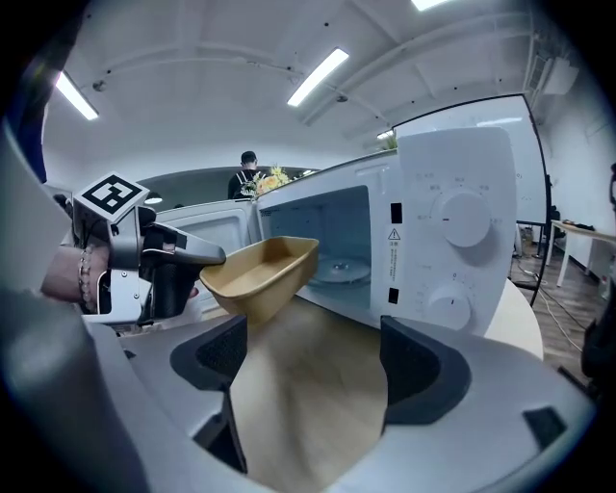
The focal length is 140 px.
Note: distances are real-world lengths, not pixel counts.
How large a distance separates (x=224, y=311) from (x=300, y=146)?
3882 millimetres

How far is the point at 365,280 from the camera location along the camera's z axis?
10.97 inches

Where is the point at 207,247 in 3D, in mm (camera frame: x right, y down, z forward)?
(-128, 2, 162)

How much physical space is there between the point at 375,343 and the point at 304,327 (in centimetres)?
12.3

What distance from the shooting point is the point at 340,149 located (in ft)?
12.459

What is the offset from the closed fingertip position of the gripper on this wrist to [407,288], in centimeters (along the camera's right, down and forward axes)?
(10.1, -1.3, 1.4)

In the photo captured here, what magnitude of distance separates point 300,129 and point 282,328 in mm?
4144

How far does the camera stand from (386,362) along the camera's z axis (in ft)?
0.210

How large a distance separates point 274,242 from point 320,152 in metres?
4.116

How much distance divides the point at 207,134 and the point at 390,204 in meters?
3.470

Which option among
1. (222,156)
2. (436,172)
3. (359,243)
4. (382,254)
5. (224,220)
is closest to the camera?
(436,172)

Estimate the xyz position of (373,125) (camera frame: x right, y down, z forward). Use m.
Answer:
(1.760, -3.278, 3.099)

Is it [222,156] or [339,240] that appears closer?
[339,240]

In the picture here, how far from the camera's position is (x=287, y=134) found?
2.917 m

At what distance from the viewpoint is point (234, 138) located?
7.672 ft

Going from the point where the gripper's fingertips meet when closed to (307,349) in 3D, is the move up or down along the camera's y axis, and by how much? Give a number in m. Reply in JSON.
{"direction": "down", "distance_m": 0.105}

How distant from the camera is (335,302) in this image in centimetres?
24.3

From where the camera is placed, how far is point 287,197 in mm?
264

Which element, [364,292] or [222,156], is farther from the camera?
[222,156]

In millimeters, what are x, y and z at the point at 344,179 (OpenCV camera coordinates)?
(45, -86, 176)

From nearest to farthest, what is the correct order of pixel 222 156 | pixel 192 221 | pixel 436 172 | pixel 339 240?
1. pixel 436 172
2. pixel 192 221
3. pixel 339 240
4. pixel 222 156

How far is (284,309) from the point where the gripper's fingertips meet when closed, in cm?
22.0

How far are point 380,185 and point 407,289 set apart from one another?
113 millimetres

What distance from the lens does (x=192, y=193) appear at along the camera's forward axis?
266.3cm

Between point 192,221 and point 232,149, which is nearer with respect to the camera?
point 192,221

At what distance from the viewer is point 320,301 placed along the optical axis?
0.271 m

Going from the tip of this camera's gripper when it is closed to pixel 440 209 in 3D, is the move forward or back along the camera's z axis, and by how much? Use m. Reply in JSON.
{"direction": "back", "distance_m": 0.019}
